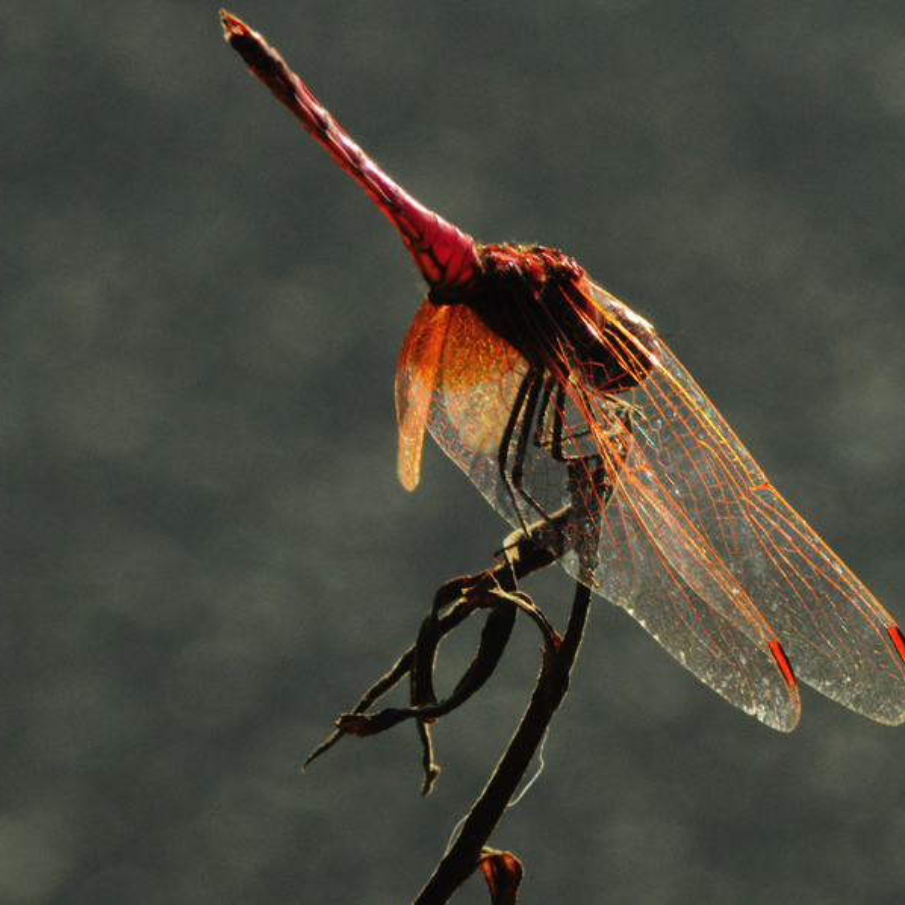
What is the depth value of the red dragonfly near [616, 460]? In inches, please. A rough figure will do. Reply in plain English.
In this image, the depth of the red dragonfly near [616, 460] is roughly 3 in.
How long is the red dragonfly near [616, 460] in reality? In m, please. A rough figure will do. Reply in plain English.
Measured along its longest side, the red dragonfly near [616, 460] is about 0.06 m.
